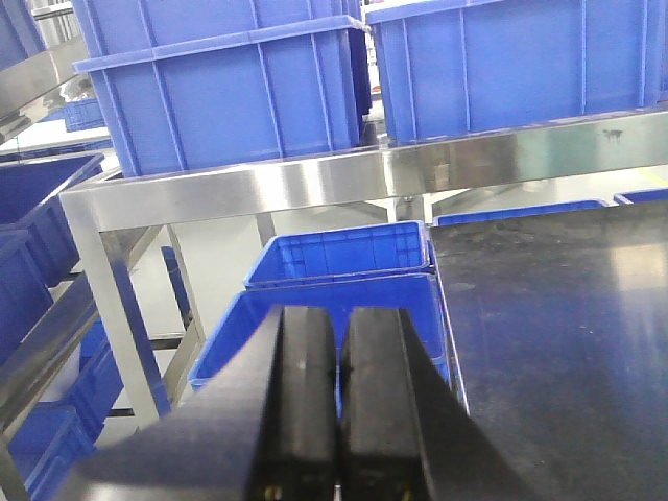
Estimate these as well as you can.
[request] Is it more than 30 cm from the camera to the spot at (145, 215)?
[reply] yes
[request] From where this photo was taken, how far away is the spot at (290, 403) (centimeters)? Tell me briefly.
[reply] Seen from the camera, the spot at (290, 403) lies at a depth of 9.0 cm.
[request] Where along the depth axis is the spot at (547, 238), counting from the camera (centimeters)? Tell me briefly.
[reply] The spot at (547, 238) appears at a camera distance of 54.6 cm.
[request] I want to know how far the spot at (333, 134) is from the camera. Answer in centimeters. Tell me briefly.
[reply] From where the picture was taken, the spot at (333, 134) is about 65.6 cm away.
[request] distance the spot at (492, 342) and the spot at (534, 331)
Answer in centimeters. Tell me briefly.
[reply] The spot at (492, 342) and the spot at (534, 331) sit about 3.5 cm from each other.
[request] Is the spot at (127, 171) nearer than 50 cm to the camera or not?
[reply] no
